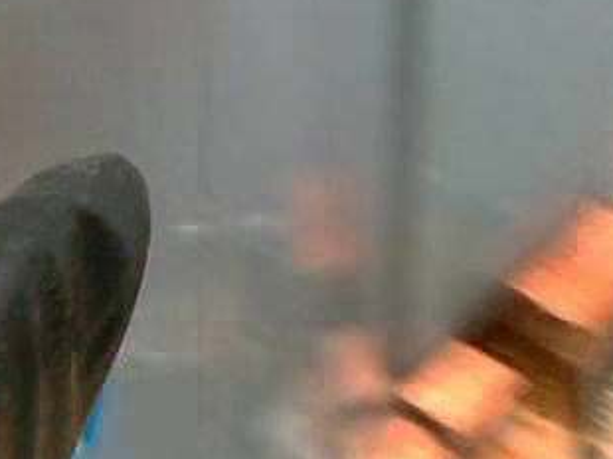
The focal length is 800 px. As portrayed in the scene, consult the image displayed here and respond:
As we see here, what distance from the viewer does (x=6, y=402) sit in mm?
67

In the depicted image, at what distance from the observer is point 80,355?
8.2cm

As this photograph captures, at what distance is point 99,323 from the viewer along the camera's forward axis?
87 mm

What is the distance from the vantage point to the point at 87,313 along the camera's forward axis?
8.3 centimetres

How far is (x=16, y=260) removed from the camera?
0.235 ft

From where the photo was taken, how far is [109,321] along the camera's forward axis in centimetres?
9.1

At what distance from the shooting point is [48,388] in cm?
7.5
